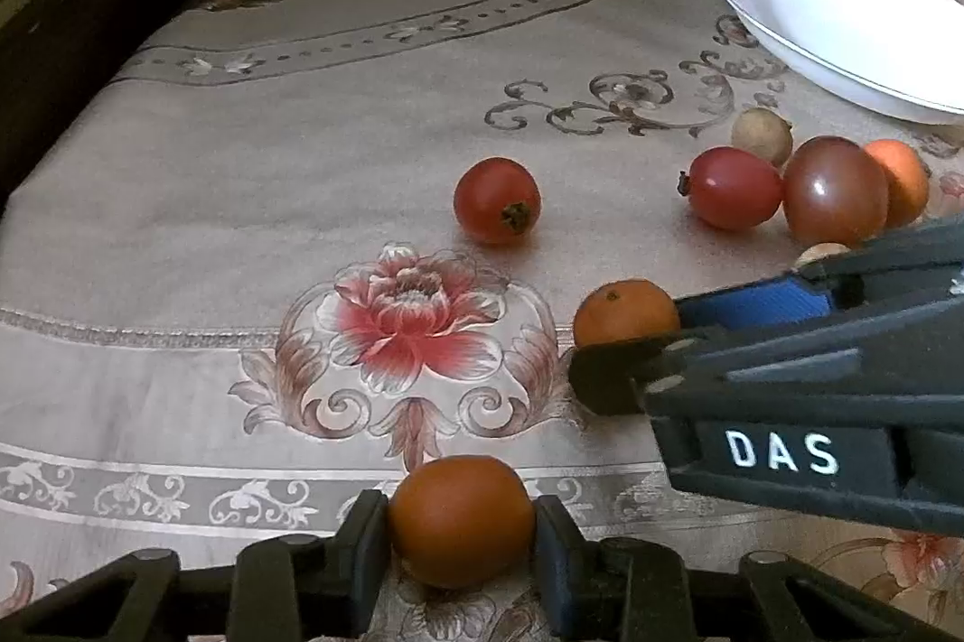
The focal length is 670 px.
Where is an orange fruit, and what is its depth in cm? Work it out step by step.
Pixel: (622, 310)
Edge pixels: (574, 317), (674, 302)
Apparent size = √((674 - 574)² + (317 - 302)²) = 101 px
Real size ≈ 2.8 cm
Distance = focal length × real size / apparent size = 670 × 2.8 / 101 = 18.6 cm
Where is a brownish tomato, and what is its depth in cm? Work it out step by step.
Pixel: (462, 514)
Edge pixels: (395, 550), (525, 489)
Apparent size = √((525 - 395)² + (550 - 489)²) = 144 px
Real size ≈ 3.2 cm
Distance = focal length × real size / apparent size = 670 × 3.2 / 144 = 14.9 cm
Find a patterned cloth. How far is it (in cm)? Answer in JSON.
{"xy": [236, 314], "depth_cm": 20.8}
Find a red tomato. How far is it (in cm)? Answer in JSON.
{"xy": [733, 188], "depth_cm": 21.5}
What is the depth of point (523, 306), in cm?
21.1
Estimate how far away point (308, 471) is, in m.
0.177
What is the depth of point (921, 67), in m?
0.290
